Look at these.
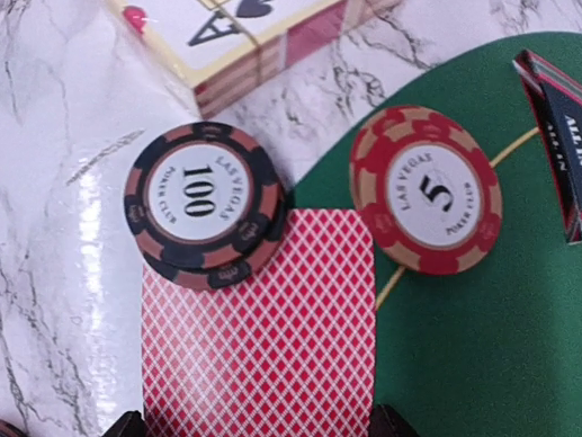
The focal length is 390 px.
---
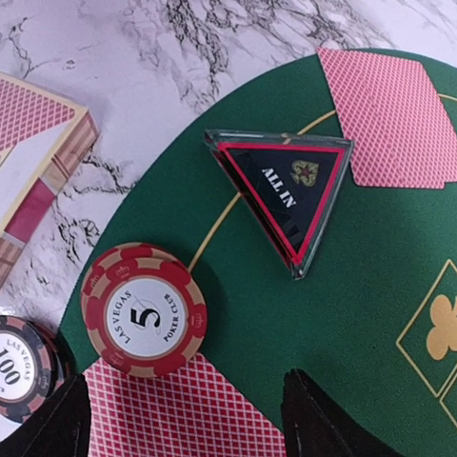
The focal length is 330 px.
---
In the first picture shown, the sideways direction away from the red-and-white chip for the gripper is left.
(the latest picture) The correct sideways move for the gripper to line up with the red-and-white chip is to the left.
